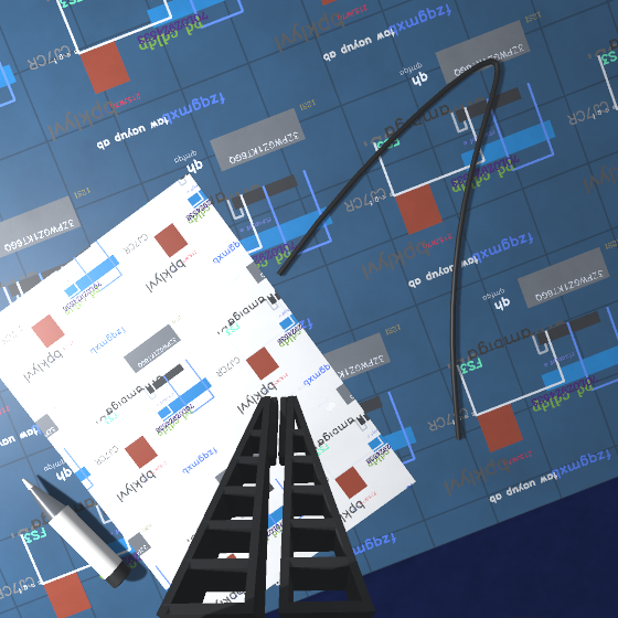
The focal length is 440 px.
[request] Give the lateral move that would center the gripper on the marker located at 81,537. Answer in centimetres. No need to be exact.
[reply] 16 cm left
[request] Work out how far the gripper fingertips are from the sheet of paper located at 180,380. Answer in centimetres. No need to be exact.
[reply] 23 cm
[request] how much further forward from the fingertips to the marker located at 81,537
Answer in centimetres. No need to be exact.
[reply] 4 cm
[request] How far must the jaws travel forward to reach the level of the spot at pixel 196,265? Answer in centimetres. No need to be exact.
[reply] 19 cm
[request] From the tips of the fingers, how far forward along the approach axis is the spot at pixel 348,50? Answer in centimetres. No need to be exact.
[reply] 30 cm
[request] how far sideways is the spot at pixel 348,50 from the tool tip
Answer in centimetres. No need to be exact.
[reply] 4 cm right
[request] How long is a straight line from the fingertips to the spot at pixel 149,195? Answer in centimetres. No need to be exact.
[reply] 26 cm
